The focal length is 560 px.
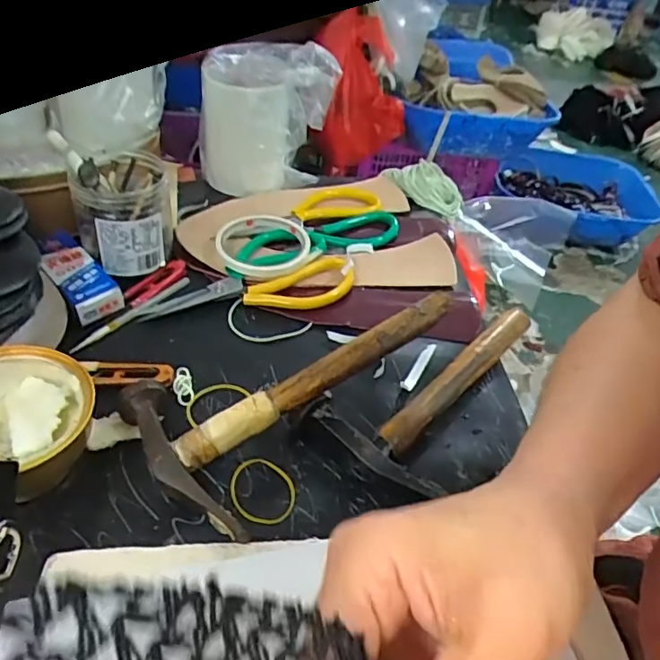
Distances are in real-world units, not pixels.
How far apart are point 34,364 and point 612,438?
336 millimetres

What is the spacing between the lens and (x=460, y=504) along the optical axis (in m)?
0.177

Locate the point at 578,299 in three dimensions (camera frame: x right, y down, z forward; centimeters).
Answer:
(86.5, -10.8, 195.9)

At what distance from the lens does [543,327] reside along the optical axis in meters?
1.779

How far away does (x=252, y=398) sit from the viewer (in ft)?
1.203

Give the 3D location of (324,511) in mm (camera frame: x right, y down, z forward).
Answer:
(-4, 116, 360)

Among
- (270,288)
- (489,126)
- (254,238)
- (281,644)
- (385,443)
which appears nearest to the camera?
(281,644)

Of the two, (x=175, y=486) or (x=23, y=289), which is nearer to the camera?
(x=175, y=486)

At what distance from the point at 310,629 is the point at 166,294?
410 mm

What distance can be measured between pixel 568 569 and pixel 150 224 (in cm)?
42.1

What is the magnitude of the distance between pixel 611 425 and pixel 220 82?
50.0 cm

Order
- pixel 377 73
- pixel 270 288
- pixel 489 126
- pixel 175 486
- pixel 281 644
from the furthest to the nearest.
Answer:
pixel 489 126 → pixel 377 73 → pixel 270 288 → pixel 175 486 → pixel 281 644

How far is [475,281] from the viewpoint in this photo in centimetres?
74.6

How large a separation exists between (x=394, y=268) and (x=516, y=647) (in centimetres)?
43.5

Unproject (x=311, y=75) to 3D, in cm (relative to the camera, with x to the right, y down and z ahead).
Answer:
(-1.9, -26.1, 57.9)

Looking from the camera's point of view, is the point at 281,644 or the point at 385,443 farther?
the point at 385,443

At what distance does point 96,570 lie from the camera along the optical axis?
0.301m

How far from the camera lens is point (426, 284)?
55.0 centimetres

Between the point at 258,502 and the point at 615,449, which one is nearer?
the point at 615,449

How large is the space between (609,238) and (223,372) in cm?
219.5

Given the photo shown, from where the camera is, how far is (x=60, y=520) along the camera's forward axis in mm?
341

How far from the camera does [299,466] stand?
38.1cm

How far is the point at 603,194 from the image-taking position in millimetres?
2517
